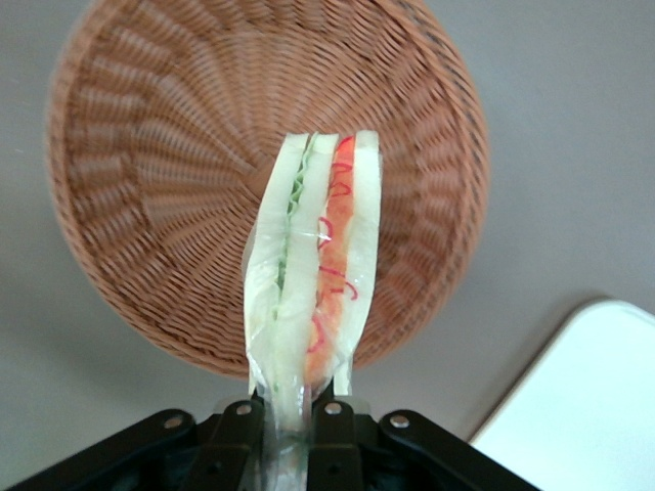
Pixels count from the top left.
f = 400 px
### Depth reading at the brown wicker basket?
11.5 inches.

